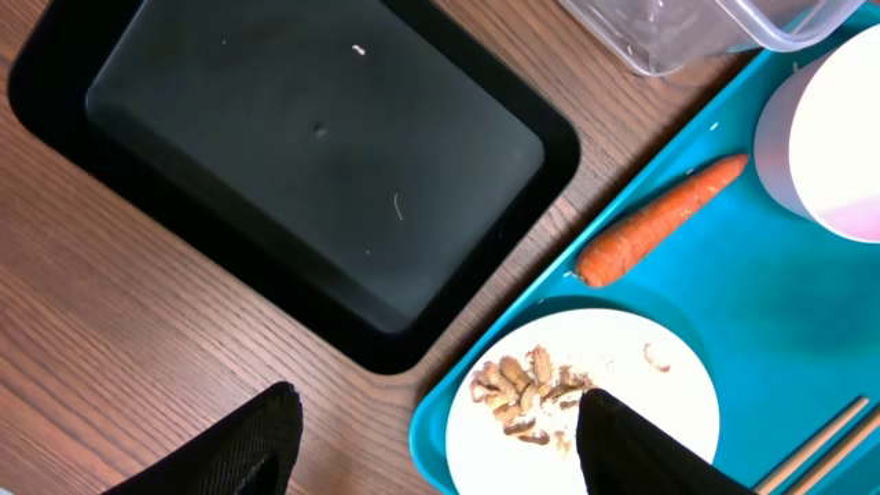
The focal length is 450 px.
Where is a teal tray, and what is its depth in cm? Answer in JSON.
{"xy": [759, 286], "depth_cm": 30.7}
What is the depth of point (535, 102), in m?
0.251
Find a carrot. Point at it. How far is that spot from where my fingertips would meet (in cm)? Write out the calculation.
Where the fingertips would meet: at (437, 406), depth ≈ 9.5 cm
Carrot: at (619, 248), depth ≈ 27.0 cm
Ahead = object depth - fingertip depth = 27.0 - 9.5 = 17.5 cm
Right of the fingertips ≈ 10.9 cm
Down from the fingertips ≈ -3.4 cm
Distance = sqrt(ahead^2 + right^2 + down^2) = sqrt(17.5^2 + 10.9^2 + (-3.4)^2) = 20.9 cm
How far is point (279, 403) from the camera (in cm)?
8.4
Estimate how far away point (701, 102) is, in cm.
28.4
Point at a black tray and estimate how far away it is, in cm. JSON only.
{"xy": [310, 128], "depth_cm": 27.8}
